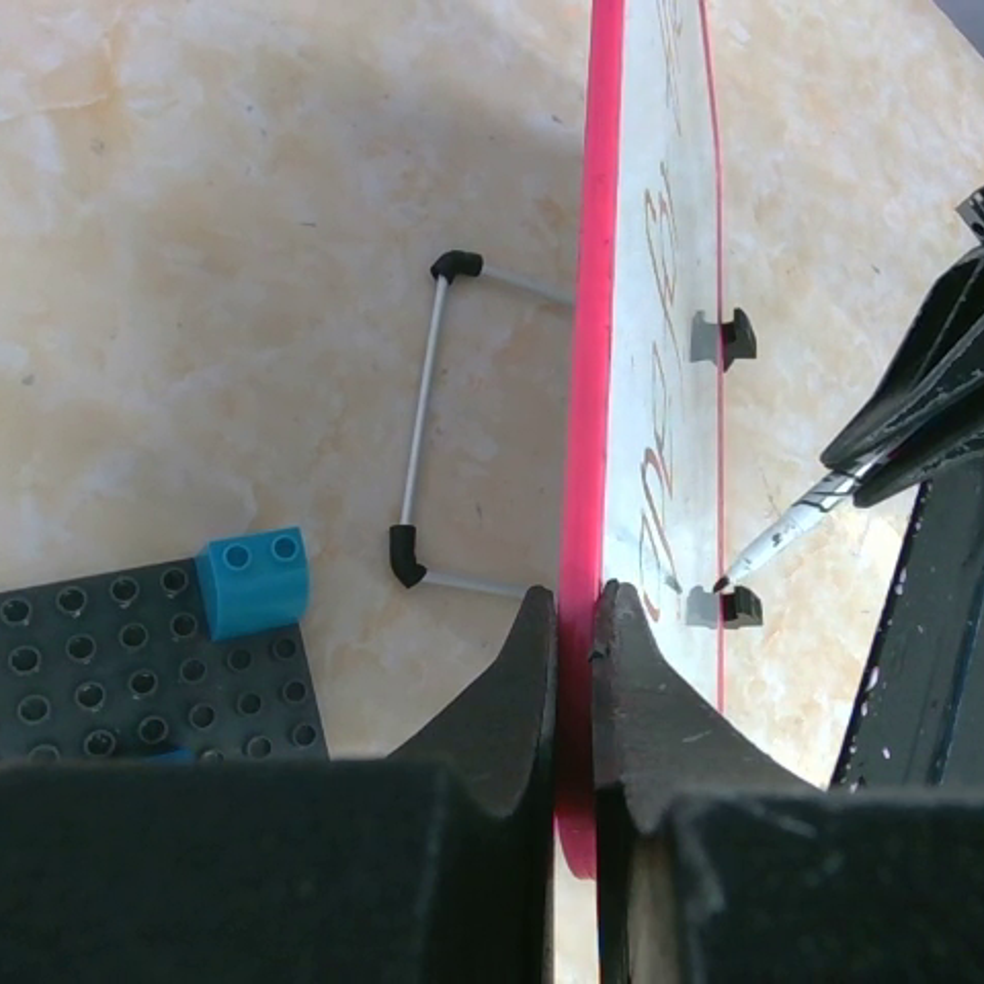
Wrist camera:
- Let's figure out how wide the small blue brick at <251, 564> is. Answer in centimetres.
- 3.3 centimetres
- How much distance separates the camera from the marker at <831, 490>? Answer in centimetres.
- 28.9 centimetres
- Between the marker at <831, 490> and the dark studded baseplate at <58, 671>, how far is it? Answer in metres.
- 0.259 metres
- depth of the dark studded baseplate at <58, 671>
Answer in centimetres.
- 28.7 centimetres
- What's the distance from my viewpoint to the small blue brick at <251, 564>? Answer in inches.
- 11.7 inches
